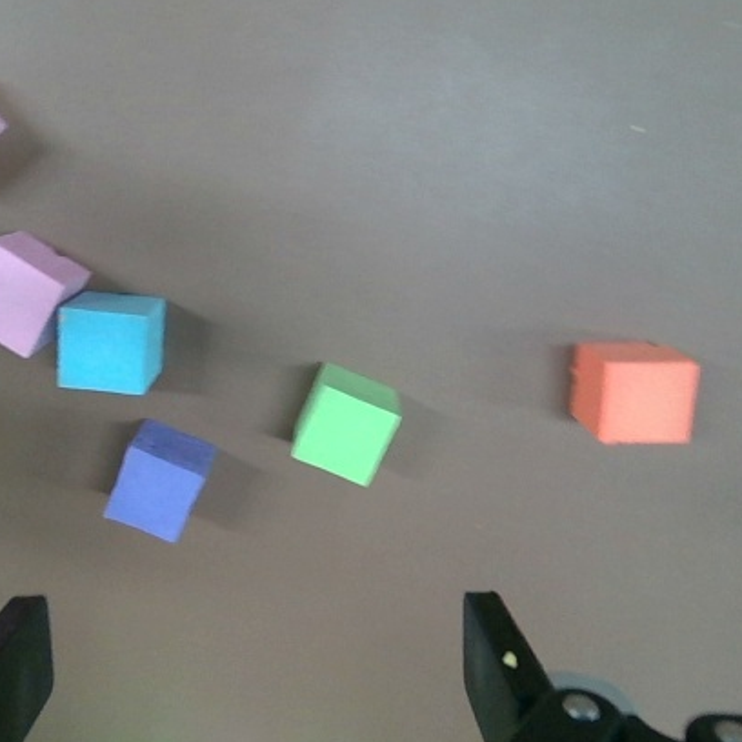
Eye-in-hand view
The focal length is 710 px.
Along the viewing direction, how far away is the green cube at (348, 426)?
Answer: roughly 49.7 centimetres
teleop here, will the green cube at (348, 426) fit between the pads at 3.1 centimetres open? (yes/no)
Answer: no
